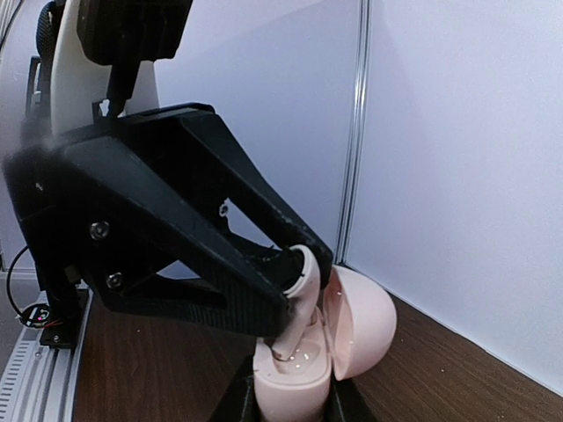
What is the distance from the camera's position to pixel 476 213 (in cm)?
53.8

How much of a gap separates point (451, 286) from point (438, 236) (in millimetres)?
118

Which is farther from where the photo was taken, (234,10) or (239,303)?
(234,10)

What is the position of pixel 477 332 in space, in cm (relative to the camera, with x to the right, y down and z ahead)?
(40.8, 26.4, 50.9)

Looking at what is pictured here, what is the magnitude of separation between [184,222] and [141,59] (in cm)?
6.0

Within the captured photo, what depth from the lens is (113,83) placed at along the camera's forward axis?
0.091 m

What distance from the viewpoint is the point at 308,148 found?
0.832 m

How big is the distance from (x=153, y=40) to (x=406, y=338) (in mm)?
611

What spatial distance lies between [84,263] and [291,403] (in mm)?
83

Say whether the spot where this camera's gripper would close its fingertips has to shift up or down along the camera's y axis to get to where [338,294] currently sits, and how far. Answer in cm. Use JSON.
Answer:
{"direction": "up", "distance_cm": 2.9}

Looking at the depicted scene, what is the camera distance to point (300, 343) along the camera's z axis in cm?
7.8

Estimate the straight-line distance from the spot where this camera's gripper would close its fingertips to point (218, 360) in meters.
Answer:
0.401

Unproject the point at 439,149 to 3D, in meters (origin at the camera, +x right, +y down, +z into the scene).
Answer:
(0.359, -0.140, 0.626)

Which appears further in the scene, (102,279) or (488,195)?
(488,195)

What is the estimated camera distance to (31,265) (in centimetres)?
54.4

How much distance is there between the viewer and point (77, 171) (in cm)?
6.8

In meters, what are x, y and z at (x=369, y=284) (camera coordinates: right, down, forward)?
(0.024, 0.022, 0.082)

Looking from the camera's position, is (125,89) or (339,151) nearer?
(125,89)

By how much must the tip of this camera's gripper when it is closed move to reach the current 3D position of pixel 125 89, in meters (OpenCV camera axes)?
(-0.062, -0.100, 0.003)

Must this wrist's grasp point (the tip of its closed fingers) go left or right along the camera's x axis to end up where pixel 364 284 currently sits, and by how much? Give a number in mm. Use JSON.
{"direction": "right", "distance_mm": 21}

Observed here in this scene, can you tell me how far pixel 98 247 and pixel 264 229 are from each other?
56mm

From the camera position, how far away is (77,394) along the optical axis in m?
0.286

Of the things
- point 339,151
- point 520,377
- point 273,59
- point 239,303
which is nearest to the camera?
point 239,303

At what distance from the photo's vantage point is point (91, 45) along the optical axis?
0.225 ft

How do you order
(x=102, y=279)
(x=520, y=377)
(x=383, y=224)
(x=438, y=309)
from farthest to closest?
(x=383, y=224), (x=438, y=309), (x=520, y=377), (x=102, y=279)

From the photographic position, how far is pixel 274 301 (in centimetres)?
6.6

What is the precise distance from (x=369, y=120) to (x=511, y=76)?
1.473 ft
